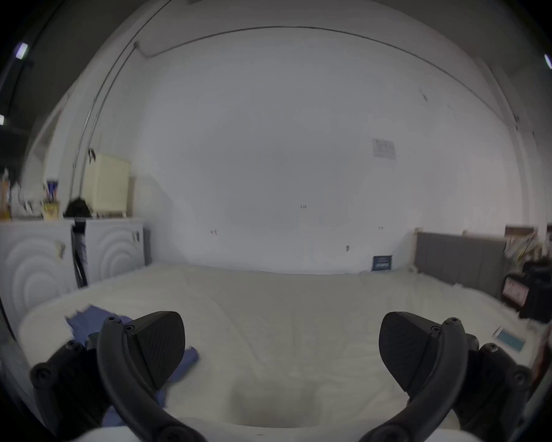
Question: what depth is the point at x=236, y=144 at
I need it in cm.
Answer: 123.8

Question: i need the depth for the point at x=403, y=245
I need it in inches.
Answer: 45.7

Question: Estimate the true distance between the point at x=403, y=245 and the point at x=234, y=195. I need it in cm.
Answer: 137.8

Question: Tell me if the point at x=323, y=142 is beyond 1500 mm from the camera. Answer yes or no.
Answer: no

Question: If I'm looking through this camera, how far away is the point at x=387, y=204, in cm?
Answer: 117.5

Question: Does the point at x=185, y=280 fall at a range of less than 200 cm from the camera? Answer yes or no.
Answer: yes

